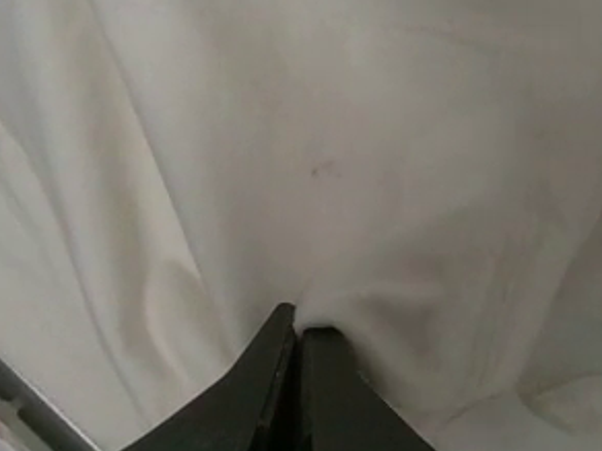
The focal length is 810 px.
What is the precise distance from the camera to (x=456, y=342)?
177 mm

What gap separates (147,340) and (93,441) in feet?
0.24

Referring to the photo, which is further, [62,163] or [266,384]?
[62,163]

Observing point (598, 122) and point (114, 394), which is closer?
point (598, 122)

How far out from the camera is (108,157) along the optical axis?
0.729ft

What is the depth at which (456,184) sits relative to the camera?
0.18 m

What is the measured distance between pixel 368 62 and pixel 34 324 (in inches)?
6.43

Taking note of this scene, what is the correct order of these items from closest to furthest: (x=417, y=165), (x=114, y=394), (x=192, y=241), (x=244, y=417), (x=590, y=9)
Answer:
1. (x=244, y=417)
2. (x=590, y=9)
3. (x=417, y=165)
4. (x=192, y=241)
5. (x=114, y=394)

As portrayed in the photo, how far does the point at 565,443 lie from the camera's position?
0.664ft

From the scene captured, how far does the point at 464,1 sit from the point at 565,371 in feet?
0.30

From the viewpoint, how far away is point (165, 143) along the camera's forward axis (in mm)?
205

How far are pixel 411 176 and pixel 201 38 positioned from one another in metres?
0.06

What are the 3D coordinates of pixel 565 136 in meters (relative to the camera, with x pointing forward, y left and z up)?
(0.174, -0.058, 0.019)

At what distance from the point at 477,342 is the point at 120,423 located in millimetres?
158

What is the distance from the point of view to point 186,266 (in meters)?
0.23

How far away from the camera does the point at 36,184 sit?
0.24m

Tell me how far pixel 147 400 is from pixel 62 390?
7.3cm

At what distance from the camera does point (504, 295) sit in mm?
180

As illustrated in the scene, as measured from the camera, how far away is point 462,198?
18.1cm

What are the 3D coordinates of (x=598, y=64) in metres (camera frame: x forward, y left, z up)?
(0.167, -0.062, 0.034)

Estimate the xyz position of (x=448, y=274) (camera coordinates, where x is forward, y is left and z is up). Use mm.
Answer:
(179, -33, -11)

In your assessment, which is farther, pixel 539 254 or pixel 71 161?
pixel 71 161

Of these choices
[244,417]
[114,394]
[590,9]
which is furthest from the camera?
[114,394]
